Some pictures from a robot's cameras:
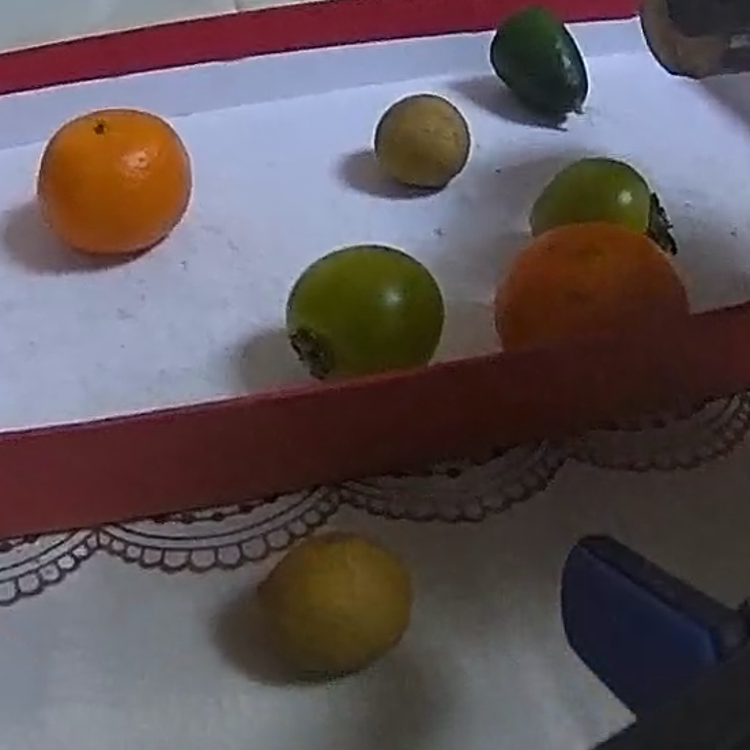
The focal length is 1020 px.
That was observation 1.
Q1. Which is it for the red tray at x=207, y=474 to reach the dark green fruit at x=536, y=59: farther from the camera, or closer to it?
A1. farther

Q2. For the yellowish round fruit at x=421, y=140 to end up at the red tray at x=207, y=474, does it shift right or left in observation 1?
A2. left

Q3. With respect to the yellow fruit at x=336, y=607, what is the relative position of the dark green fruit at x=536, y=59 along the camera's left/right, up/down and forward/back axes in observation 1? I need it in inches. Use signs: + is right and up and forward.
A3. (3.4, 5.4, 6.3)

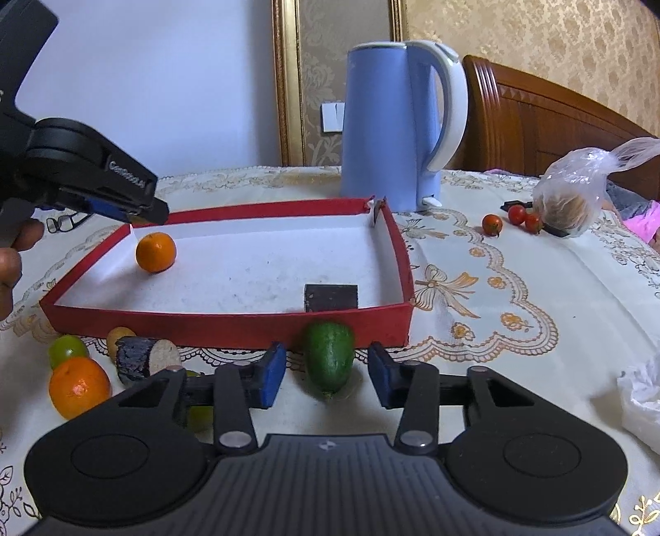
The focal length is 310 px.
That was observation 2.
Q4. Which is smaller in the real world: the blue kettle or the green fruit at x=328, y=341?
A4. green fruit

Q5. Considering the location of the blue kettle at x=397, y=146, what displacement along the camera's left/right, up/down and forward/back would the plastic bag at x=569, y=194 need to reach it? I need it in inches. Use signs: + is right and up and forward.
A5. (-8.6, 2.4, 2.7)

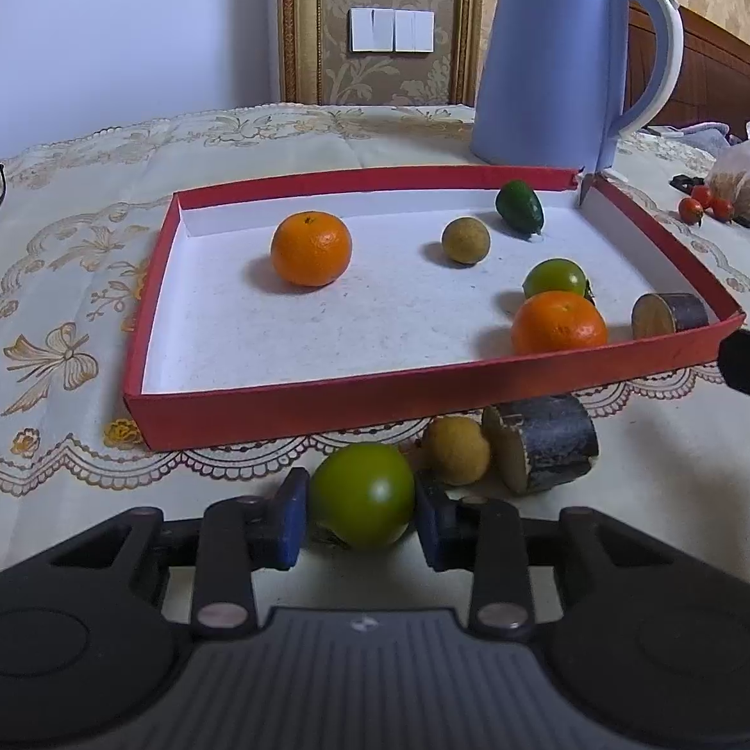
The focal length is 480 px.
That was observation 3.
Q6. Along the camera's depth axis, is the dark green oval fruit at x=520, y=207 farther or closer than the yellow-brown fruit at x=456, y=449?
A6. farther

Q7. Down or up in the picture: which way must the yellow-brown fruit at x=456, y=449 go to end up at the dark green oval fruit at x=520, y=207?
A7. up

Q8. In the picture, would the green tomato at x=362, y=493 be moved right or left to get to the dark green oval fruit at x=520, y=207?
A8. right

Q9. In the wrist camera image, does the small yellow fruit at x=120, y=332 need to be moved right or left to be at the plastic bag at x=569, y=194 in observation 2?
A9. right

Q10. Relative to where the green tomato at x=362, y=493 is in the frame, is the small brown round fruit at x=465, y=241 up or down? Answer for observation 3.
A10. up

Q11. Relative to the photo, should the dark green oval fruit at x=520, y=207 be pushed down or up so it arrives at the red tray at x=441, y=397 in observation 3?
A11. down

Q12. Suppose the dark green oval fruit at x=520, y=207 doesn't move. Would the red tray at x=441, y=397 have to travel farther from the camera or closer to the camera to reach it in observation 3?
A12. farther

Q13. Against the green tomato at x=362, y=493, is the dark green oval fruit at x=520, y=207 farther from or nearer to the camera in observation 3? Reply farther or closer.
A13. farther

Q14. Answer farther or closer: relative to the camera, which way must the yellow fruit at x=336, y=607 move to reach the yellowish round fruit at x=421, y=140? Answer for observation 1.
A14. farther

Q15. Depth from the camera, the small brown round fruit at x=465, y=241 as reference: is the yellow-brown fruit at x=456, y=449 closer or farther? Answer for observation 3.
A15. closer

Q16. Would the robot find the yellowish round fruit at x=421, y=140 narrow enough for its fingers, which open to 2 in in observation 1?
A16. Yes

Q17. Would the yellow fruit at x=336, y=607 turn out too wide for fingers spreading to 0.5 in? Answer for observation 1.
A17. Yes

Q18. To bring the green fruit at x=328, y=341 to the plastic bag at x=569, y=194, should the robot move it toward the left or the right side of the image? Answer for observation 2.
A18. right

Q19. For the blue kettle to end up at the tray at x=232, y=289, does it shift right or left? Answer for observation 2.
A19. left

